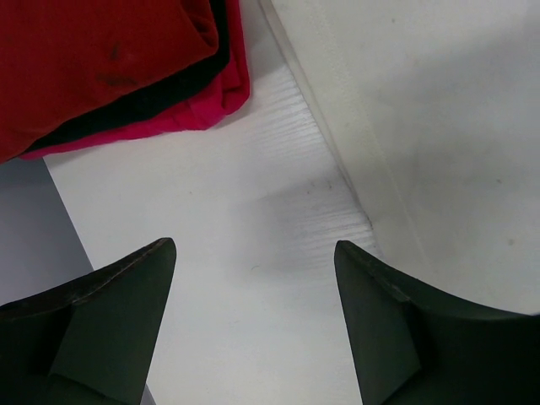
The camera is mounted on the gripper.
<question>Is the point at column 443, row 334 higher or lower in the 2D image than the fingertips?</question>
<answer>In the 2D image, the point at column 443, row 334 appears lower than the fingertips.</answer>
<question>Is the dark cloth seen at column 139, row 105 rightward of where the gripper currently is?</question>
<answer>nope</answer>
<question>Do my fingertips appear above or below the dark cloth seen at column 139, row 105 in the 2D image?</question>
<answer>The fingertips appear below the dark cloth seen at column 139, row 105 in the 2D image.</answer>
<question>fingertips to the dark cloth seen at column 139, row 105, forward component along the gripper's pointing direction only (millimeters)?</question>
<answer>65 mm more.</answer>
